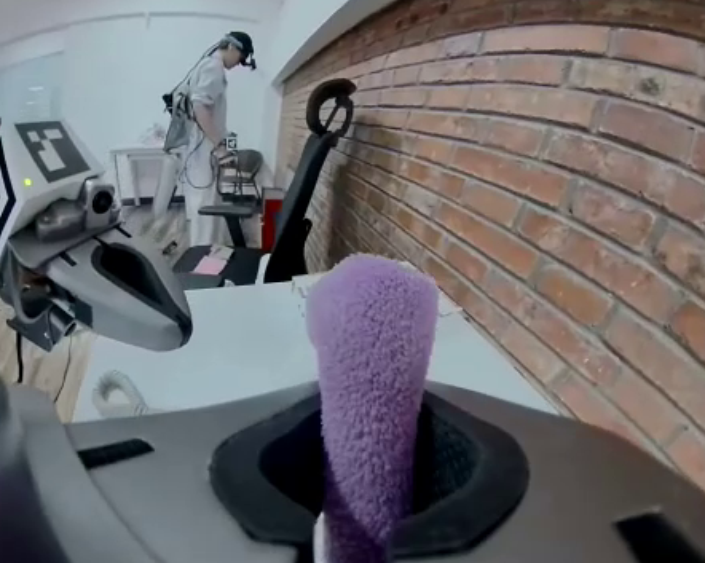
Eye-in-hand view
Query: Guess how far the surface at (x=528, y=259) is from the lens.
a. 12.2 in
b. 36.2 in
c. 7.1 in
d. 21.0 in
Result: a
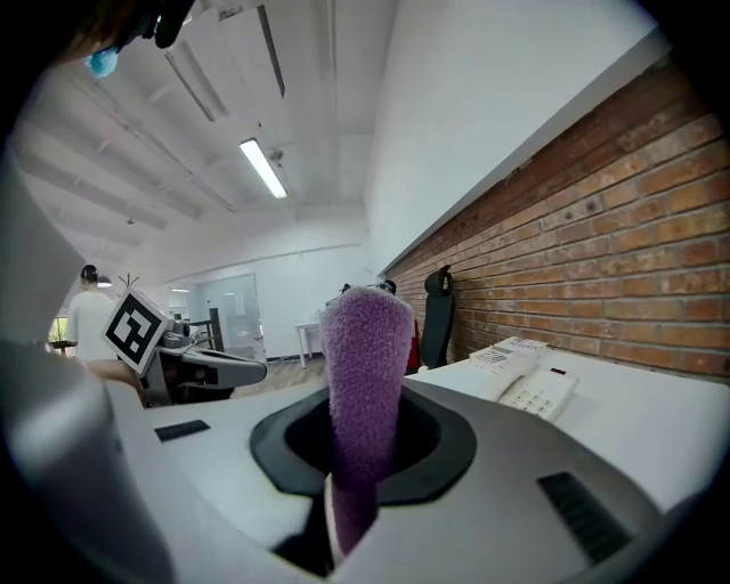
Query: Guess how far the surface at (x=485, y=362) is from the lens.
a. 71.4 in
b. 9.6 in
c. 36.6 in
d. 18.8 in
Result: d
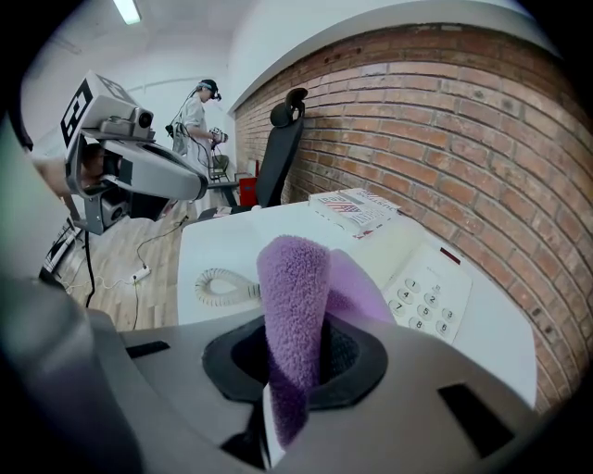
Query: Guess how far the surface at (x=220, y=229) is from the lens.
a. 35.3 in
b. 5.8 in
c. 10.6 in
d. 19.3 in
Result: c
